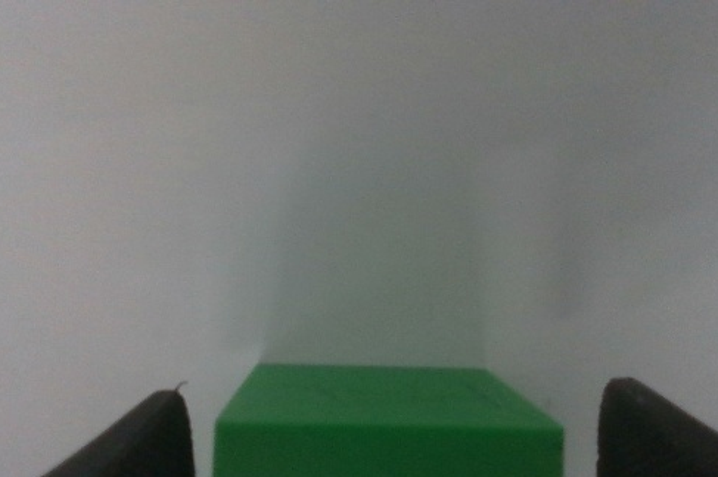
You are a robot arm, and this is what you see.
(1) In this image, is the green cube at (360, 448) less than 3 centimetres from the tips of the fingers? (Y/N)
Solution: Y
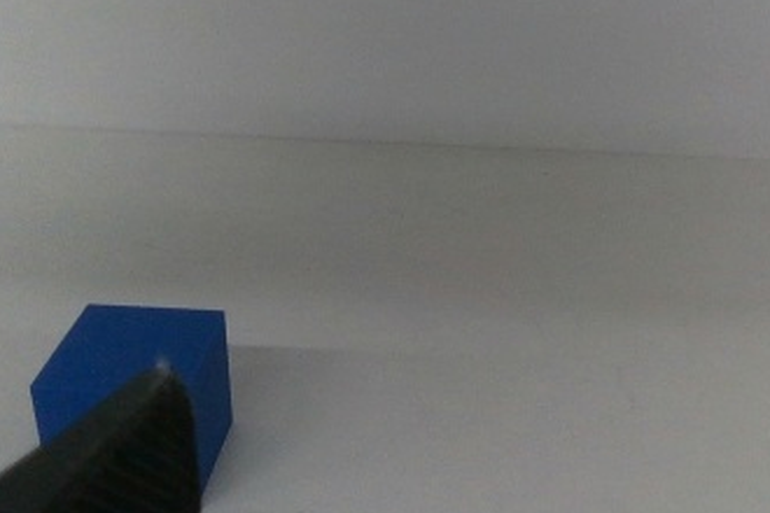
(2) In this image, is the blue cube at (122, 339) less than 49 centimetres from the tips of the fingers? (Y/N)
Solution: Y
